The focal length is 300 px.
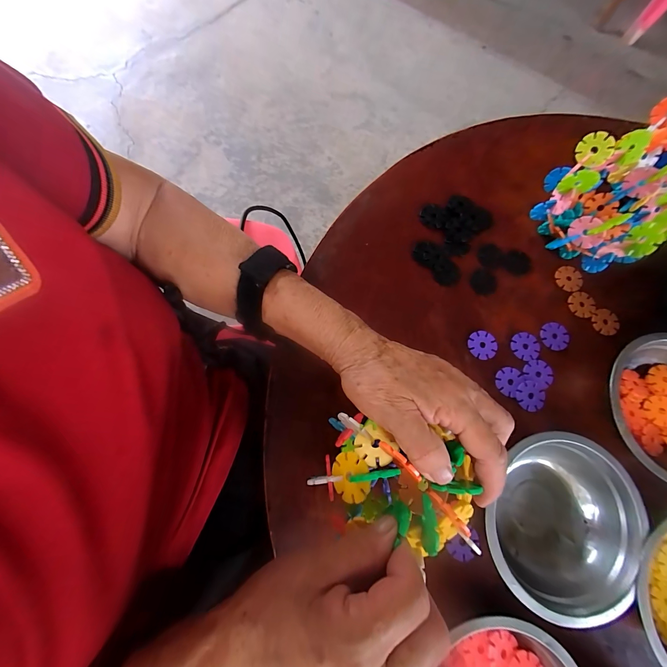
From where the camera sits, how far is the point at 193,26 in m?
1.090

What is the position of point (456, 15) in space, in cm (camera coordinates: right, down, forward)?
(50.3, -130.3, 122.8)

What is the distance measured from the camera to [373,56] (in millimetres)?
1142

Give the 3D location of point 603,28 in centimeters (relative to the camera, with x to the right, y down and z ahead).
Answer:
(100.8, -114.0, 112.1)

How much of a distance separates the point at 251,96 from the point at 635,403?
129.0 centimetres

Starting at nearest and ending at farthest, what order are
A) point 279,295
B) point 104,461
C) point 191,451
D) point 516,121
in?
point 104,461 < point 279,295 < point 191,451 < point 516,121

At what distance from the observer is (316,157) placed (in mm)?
1006

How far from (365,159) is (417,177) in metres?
0.730

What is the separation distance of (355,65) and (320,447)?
138.7 cm

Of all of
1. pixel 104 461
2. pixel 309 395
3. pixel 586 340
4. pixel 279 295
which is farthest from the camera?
pixel 586 340

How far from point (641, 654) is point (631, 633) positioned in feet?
0.052

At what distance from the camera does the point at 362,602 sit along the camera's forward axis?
13.9cm

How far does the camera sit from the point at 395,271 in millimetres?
351

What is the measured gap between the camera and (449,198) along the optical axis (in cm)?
37.0

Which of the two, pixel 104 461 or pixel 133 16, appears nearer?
pixel 104 461

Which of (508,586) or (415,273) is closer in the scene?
(508,586)

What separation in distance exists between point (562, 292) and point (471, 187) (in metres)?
0.168

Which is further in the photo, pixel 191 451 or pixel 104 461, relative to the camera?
pixel 191 451

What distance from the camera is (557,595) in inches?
9.89

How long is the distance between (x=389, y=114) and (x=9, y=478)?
126.1cm

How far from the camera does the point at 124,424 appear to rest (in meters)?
0.173

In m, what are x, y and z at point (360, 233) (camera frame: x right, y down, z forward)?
(0.032, -0.119, 0.356)

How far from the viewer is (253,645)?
0.467ft
